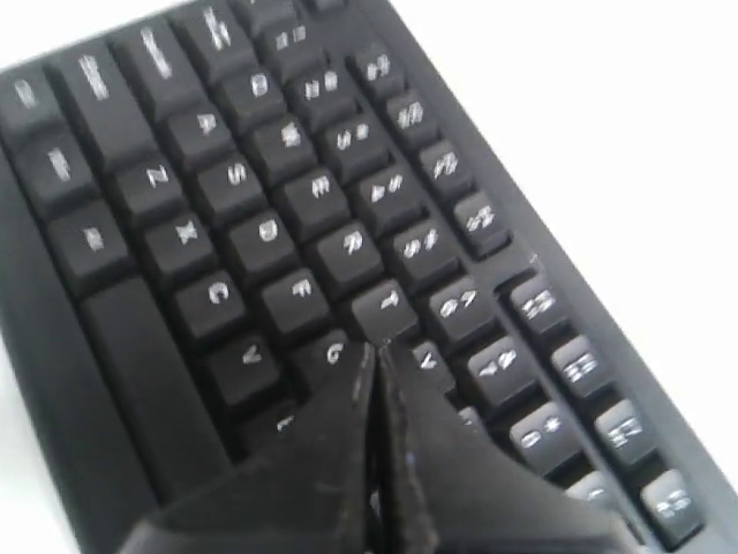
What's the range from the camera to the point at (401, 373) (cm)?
9.9 cm.
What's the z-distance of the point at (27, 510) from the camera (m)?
0.143 m.
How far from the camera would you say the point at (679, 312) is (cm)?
18.5 cm.
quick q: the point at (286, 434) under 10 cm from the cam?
Yes.
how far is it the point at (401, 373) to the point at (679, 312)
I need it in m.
0.127 m.
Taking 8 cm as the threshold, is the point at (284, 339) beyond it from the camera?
Yes.
